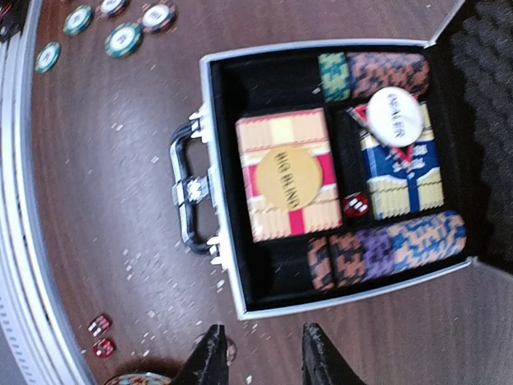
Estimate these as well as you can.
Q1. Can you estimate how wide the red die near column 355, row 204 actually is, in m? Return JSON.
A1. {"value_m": 0.020}

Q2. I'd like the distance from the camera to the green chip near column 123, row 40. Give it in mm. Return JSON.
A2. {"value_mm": 224}

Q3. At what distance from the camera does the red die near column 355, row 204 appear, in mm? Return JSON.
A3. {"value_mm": 201}

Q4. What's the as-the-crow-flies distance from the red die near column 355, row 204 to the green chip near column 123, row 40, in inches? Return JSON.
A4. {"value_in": 10.6}

